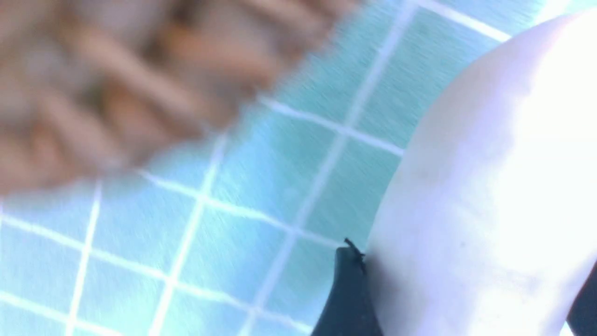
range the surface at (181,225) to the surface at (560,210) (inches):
6.0
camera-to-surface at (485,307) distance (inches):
3.3
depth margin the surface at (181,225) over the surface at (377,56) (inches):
1.8
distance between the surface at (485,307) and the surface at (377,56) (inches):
3.6
